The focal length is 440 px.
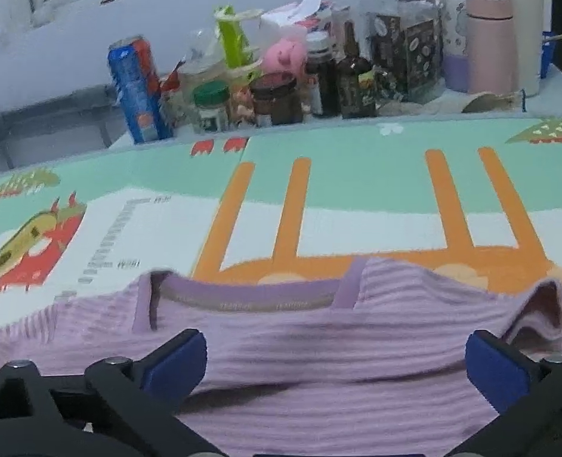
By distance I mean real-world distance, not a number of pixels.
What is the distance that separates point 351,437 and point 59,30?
5.415ft

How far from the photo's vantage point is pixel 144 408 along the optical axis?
0.232 ft

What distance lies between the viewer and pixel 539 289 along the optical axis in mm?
197

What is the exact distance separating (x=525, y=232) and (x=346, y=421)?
0.24m

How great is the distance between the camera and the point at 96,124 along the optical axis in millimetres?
1543

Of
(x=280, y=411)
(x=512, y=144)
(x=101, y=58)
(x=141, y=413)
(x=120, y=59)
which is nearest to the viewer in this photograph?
(x=141, y=413)

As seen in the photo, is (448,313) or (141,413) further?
(448,313)

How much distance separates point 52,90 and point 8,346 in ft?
4.94

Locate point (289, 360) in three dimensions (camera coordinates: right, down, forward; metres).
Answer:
(0.004, 0.077, 0.254)

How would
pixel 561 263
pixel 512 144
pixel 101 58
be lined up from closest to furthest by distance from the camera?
pixel 561 263
pixel 512 144
pixel 101 58

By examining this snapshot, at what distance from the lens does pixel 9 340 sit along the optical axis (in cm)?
32.3

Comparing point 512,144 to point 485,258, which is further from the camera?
point 512,144

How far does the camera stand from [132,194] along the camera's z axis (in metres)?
0.53

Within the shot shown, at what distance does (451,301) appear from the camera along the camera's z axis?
0.883 ft

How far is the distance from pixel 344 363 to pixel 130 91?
500mm

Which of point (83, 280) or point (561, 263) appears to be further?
point (83, 280)

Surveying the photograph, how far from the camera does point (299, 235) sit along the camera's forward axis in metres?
0.41

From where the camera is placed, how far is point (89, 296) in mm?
393

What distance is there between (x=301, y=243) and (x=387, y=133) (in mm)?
217

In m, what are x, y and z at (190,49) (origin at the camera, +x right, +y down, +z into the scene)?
(-0.150, -0.280, 0.656)

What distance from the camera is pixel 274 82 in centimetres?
58.1

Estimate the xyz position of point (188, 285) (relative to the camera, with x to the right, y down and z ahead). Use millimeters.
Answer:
(-73, 45, 346)

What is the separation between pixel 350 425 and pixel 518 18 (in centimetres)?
56.5
